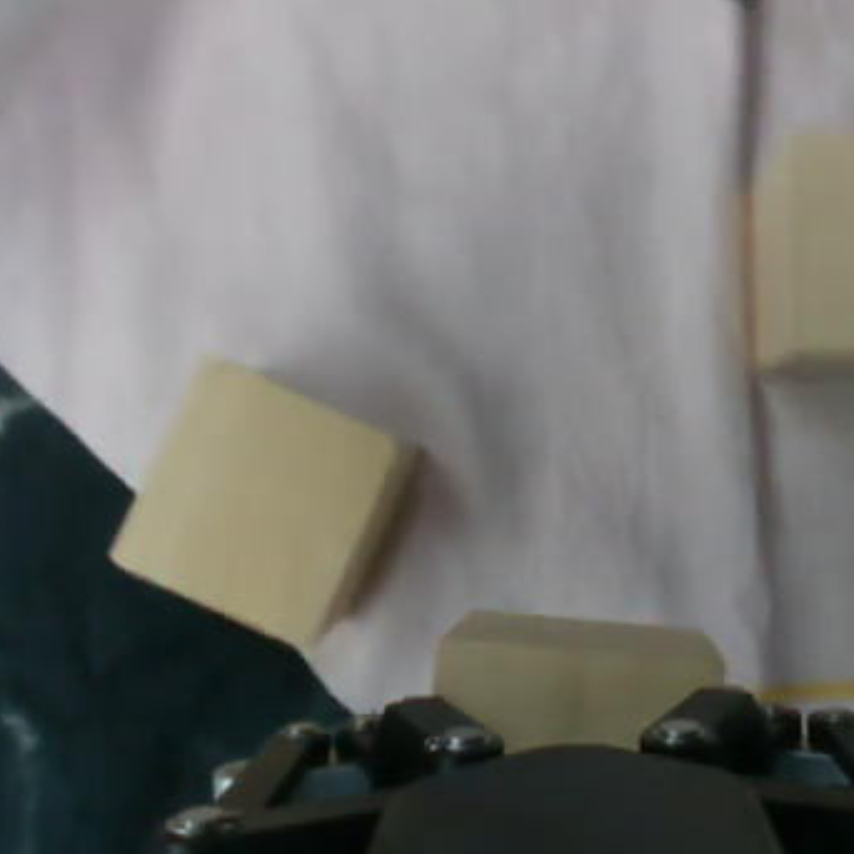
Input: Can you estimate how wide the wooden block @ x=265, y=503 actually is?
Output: About 2.4 in, judging by the image.
